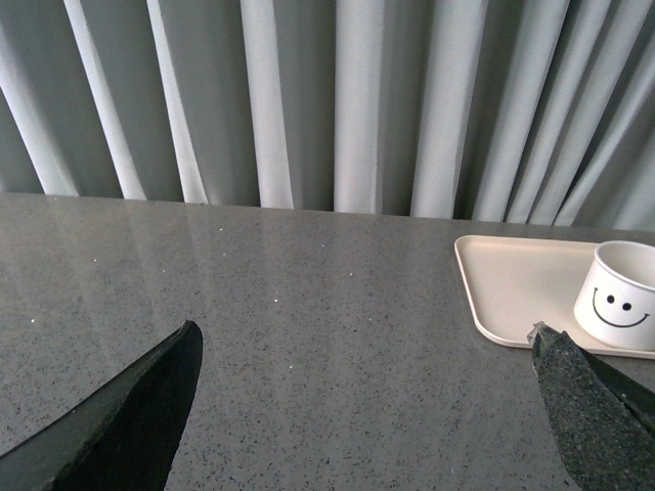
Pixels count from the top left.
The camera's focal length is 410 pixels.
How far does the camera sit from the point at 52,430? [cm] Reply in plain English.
Relative to the camera, the point at 52,430 sits at a depth of 6.4 cm.
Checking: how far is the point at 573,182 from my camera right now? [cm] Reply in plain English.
The estimated depth of the point at 573,182 from the camera is 63.5 cm.
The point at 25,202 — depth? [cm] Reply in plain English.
Seen from the camera, the point at 25,202 lies at a depth of 73.8 cm.
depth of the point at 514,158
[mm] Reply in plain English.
The depth of the point at 514,158 is 607 mm.
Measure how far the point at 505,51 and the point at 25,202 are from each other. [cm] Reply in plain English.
The real-world distance between the point at 505,51 and the point at 25,202 is approximately 83.4 cm.
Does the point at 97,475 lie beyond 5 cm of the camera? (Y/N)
Y.
